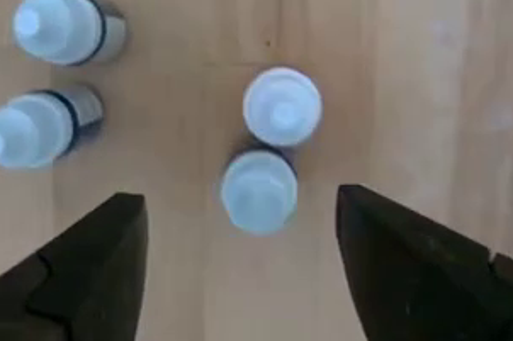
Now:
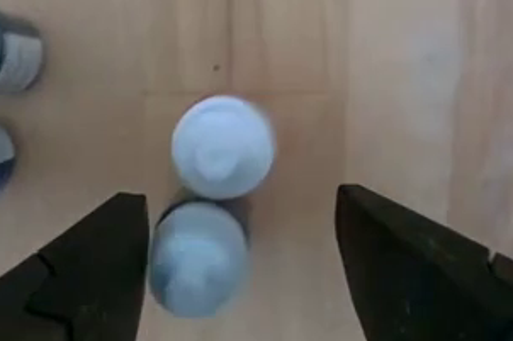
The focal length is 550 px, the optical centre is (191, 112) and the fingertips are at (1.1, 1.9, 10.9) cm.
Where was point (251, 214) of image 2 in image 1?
[300, 159]
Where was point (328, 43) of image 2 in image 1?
[361, 23]
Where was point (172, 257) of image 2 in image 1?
[241, 189]
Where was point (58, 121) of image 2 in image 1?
[137, 86]
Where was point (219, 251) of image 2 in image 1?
[282, 183]
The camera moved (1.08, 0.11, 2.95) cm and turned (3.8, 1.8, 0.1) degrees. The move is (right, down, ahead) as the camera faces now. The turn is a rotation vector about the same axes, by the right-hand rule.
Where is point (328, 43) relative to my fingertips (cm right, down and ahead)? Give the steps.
Same point in image 1: (361, 23)
Lens distortion: small
Without the rotation = (361, 23) rotated by (-3.8, -1.8, -0.1) degrees = (341, 60)
Parallax in y = 60 - 43 = 17 px
Pixels from centre = 60 - 112 = -52 px
Depth = (focal length * move down - pixels from centre * move ahead) / parallax = (550 * 0.11 - (-52) * 2.95) / 17 = (60.5 - (-153.4)) / 17 = 213.9 / 17 = 12.6 cm
Right of the camera = (x - centre x) * depth / focal length = (328 - 191) * 12.6 / 550 = 3.1 cm
Down from the camera = (y - centre y) * depth / focal length = (43 - 112) * 12.6 / 550 = -1.6 cm
Offset = (right, down, depth) - fingertips = (3.1, -1.6, 12.6) - (1.1, 1.9, 10.9) = (2.0, -3.5, 1.7) cm
Would the fingertips close on that exact spot? no
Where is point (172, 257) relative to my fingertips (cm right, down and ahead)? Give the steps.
Same point in image 1: (241, 189)
Lens distortion: small
Without the rotation = (241, 189) rotated by (-3.8, -1.8, -0.1) degrees = (224, 226)
Parallax in x = 224 - 172 = 52 px
Pixels from centre = 224 - 191 = 33 px
Depth = (focal length * move right - pixels from centre * move ahead) / parallax = (550 * 1.08 - 33 * 2.95) / 52 = (594 - 97.35) / 52 = 496.65 / 52 = 9.6 cm
Right of the camera = (x - centre x) * depth / focal length = (172 - 191) * 9.6 / 550 = -0.3 cm
Down from the camera = (y - centre y) * depth / focal length = (257 - 112) * 9.6 / 550 = 2.5 cm
Offset = (right, down, depth) - fingertips = (-0.3, 2.5, 9.6) - (1.1, 1.9, 10.9) = (-1.4, 0.6, -1.3) cm
Would the fingertips close on that exact spot? yes
